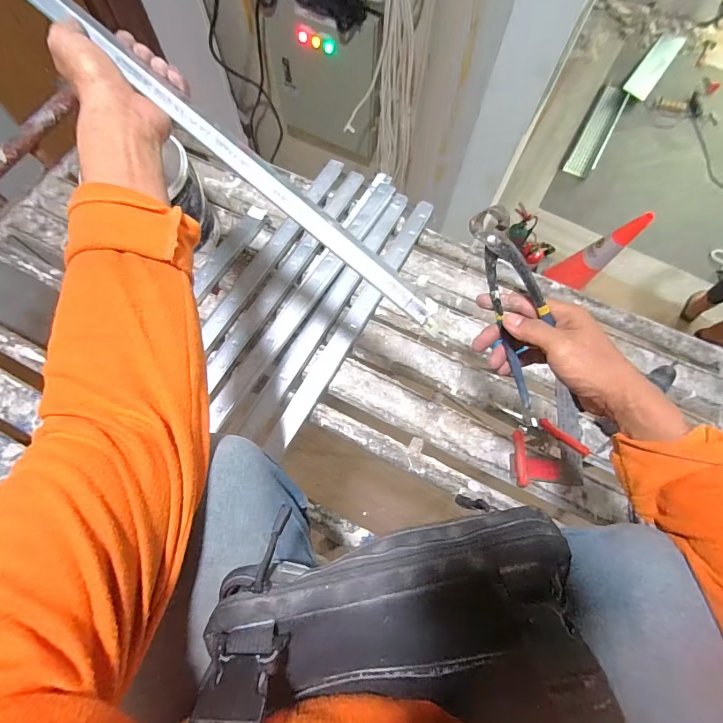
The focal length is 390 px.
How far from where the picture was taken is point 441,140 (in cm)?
163.1

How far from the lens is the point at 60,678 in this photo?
0.525 feet

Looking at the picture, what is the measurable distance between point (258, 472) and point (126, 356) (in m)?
0.13

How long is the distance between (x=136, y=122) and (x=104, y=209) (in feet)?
0.28

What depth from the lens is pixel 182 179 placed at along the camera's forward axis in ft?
2.22

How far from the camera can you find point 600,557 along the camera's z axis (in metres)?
0.31

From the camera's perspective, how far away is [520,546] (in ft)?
0.78

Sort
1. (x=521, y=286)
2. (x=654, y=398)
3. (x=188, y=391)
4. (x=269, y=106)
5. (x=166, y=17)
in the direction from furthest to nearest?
1. (x=269, y=106)
2. (x=166, y=17)
3. (x=521, y=286)
4. (x=654, y=398)
5. (x=188, y=391)

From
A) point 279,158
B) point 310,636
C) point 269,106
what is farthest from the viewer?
point 279,158

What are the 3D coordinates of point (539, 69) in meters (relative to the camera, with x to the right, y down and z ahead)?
(0.567, -0.933, 1.236)

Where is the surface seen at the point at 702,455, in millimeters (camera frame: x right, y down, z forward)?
(252, 70, 286)

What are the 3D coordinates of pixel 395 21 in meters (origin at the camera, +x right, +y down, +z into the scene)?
(0.115, -1.153, 1.311)

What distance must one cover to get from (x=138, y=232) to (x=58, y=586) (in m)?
0.24

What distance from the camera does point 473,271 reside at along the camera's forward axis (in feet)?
2.74

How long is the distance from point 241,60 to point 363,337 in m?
1.92

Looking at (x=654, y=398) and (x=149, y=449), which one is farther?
(x=654, y=398)

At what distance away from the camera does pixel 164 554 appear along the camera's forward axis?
0.769ft

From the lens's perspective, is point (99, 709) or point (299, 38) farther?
point (299, 38)

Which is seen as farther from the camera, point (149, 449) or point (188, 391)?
point (188, 391)

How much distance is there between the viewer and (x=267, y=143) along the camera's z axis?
2.33m

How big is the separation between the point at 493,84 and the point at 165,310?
153.7cm

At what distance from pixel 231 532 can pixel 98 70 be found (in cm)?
37.1

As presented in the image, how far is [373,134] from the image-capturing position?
1.76 metres
